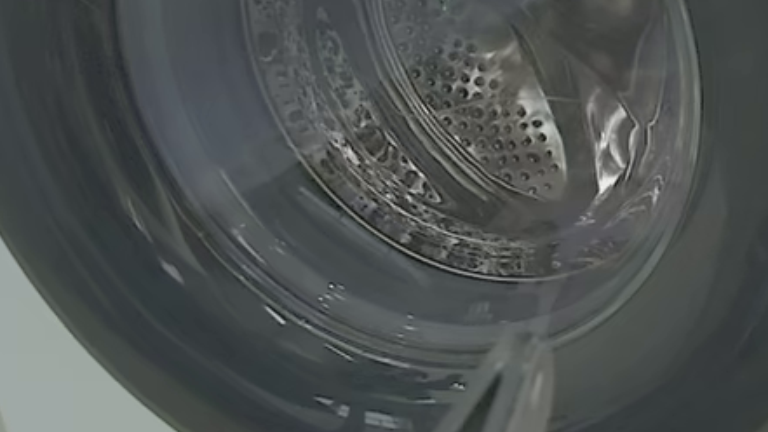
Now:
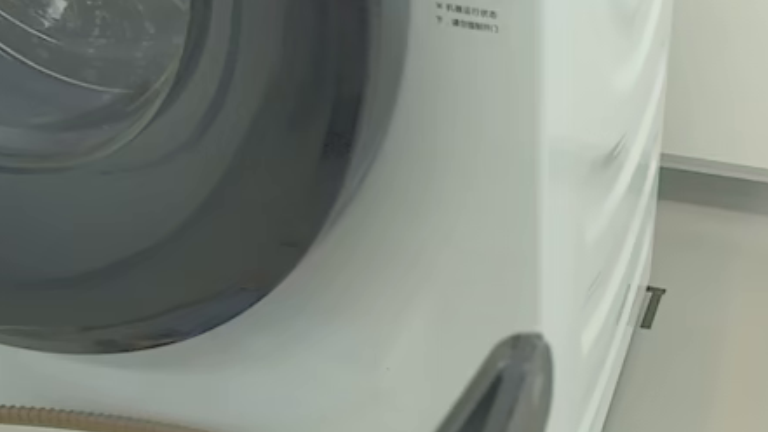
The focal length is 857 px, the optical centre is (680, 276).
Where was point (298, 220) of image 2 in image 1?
out of view
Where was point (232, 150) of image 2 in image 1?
[693, 370]
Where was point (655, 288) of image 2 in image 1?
out of view
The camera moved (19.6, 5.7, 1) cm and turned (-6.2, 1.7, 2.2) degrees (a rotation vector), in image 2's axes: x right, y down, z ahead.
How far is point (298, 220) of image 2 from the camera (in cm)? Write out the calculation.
In image 1: out of view, so can't triangulate
Depth ≈ 39.0 cm
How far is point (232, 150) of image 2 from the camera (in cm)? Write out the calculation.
In image 1: (693, 370)
Lens distortion: small
With the camera's turn undone = (693, 370) rotated by (6.2, -1.7, -2.2) degrees = (669, 277)
Parallax in x = 669 − 232 = 437 px
Pixels from centre = 669 − 680 = -11 px
Depth = (focal length × move right − pixels from centre × move ahead) ÷ parallax = (857 × 19.6 − (-11) × 1) ÷ 437 = (16797.2 − (-11)) ÷ 437 = 16808.2 ÷ 437 = 38.5 cm
